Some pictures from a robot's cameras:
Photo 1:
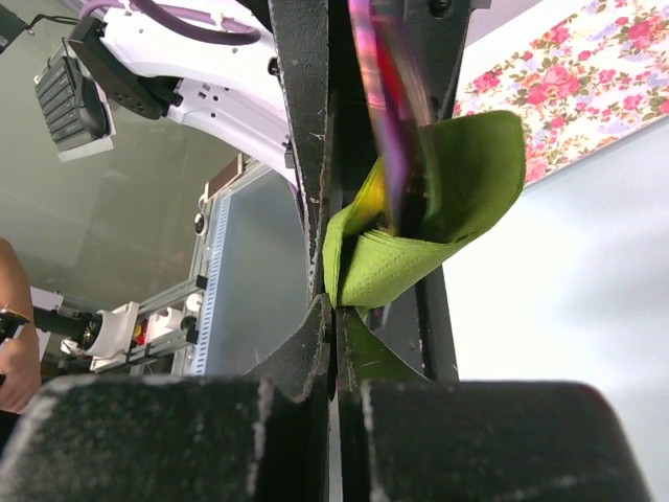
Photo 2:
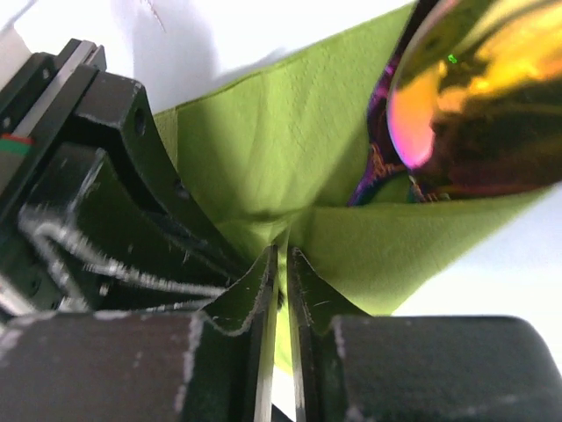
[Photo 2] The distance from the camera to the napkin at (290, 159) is 5 inches.
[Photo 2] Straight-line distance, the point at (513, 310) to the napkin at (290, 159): 3 inches.
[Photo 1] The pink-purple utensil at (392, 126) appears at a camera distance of 4 inches.
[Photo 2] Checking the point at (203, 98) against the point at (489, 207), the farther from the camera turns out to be the point at (203, 98).
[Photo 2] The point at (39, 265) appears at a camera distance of 3 inches.
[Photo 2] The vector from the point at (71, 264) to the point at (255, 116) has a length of 3 inches.
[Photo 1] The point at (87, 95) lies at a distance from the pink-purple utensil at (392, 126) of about 30 inches.
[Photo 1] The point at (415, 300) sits 21 inches from the camera.
